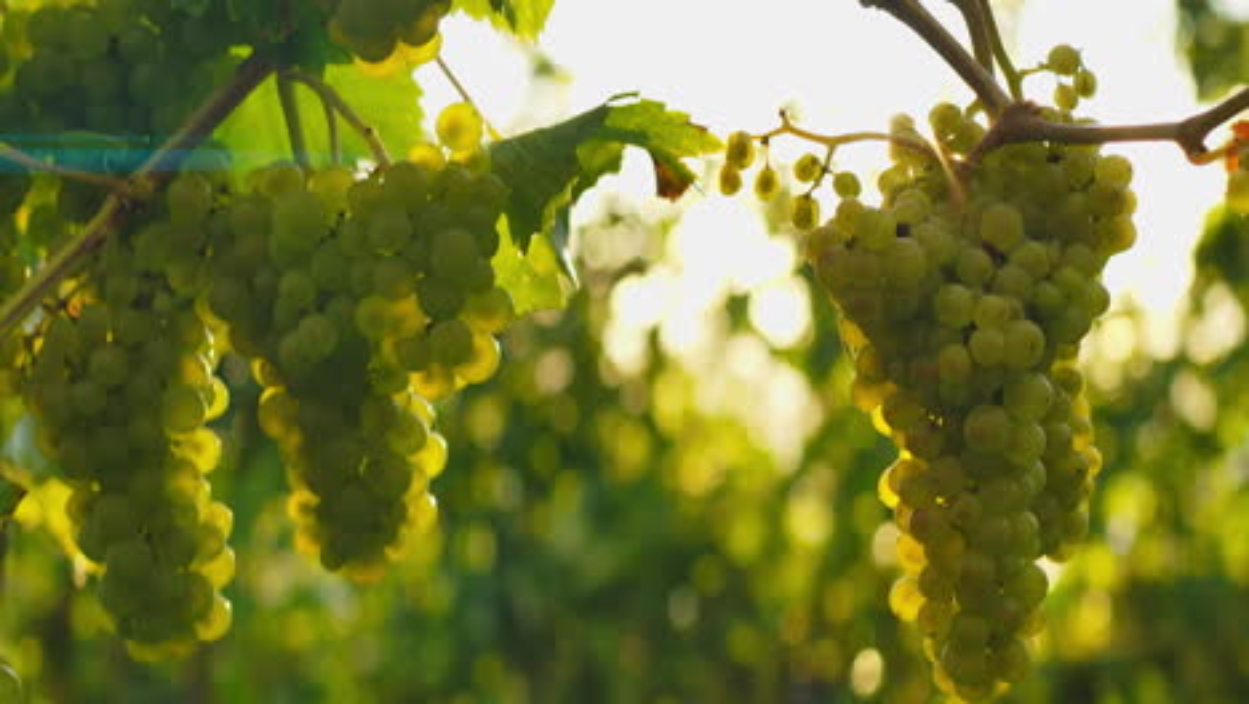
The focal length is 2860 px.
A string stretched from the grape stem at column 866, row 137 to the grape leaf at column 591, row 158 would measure 4.9 in.
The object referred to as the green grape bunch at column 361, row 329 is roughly 6.4 in long.
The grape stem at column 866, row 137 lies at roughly 40.1 in from the camera.
